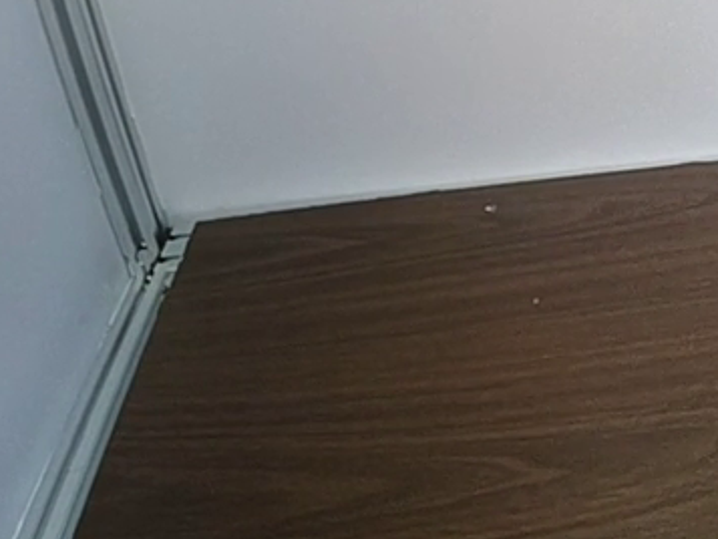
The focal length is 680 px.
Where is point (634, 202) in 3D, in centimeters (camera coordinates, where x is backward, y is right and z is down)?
(-40.3, 17.5, -4.2)

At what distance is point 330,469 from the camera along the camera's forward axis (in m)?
0.27

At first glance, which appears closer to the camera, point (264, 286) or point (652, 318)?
point (652, 318)

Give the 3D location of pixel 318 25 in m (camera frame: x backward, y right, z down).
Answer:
(-0.420, -0.025, -0.159)

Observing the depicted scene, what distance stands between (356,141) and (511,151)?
4.28 inches

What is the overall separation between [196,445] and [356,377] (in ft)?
0.26

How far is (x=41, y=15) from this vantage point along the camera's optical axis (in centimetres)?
38.4

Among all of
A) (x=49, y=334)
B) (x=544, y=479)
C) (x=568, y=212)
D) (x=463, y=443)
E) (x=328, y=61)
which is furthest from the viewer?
(x=328, y=61)

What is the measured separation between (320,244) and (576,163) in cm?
19.0

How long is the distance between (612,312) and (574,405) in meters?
0.07

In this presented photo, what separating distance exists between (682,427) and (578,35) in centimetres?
27.3

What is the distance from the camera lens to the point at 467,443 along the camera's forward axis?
10.65 inches

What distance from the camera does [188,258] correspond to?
1.398 feet

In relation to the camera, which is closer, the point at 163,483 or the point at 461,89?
the point at 163,483

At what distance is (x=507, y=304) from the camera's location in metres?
0.34

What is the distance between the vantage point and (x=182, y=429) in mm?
298

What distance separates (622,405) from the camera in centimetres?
27.2

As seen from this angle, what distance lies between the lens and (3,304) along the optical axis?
12.64 inches

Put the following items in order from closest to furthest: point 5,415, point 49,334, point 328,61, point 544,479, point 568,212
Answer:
point 544,479 < point 5,415 < point 49,334 < point 568,212 < point 328,61

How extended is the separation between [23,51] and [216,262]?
181 millimetres

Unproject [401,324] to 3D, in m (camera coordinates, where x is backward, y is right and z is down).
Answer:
(-0.341, 0.021, 0.028)

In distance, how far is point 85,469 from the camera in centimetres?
28.3
